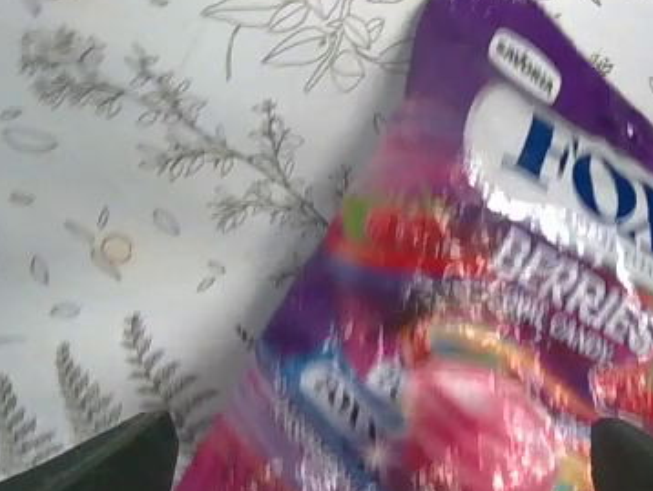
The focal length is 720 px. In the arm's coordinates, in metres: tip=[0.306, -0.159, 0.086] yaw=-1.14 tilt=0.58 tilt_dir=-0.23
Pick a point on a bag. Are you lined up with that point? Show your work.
Bag: at (529, 274)
Going straight down, the gripper lands at: (331, 367)
Error right in the image ≈ 0.050 m
Error up in the image ≈ 0.020 m
Image right, in the arm's axes = (cos(yaw), sin(yaw)) = (cos(-1.14), sin(-1.14)) = (0.418, -0.909)
Image up, in the arm's axes = (-sin(yaw), cos(yaw)) = (0.909, 0.418)
Move = error right × image right + error up × image up = 0.050 × (0.418, -0.909) + 0.020 × (0.909, 0.418) = (0.039, -0.037) m
Target = tip + move = (0.306, -0.159) + (0.039, -0.037) = (0.345, -0.196) m
Length of the move = √(0.039² + (-0.037)²) = 0.054 m
Lined up (within 0.02 m)? 0.054 ≥ 0.02, so no
